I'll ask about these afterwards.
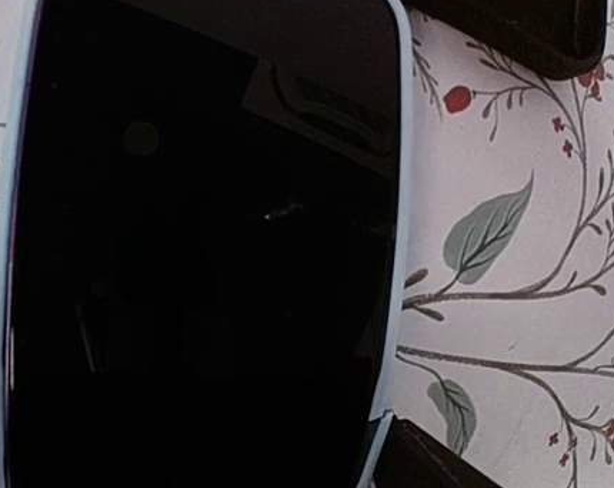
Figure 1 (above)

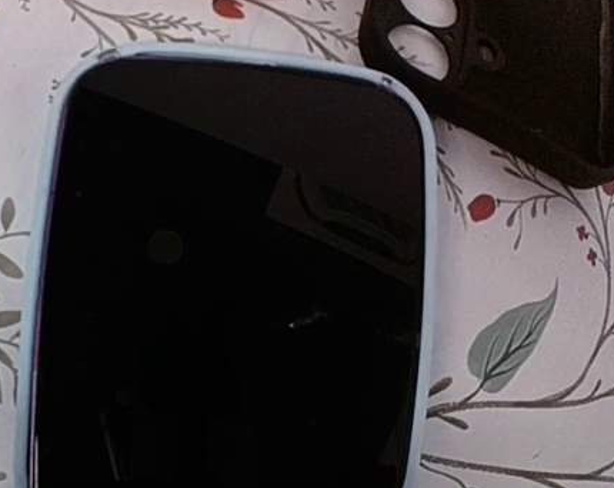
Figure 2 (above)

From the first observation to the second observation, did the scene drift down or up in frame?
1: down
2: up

1: down

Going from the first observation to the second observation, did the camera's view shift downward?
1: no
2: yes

1: no

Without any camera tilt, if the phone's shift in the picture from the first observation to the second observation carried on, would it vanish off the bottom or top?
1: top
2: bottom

2: bottom

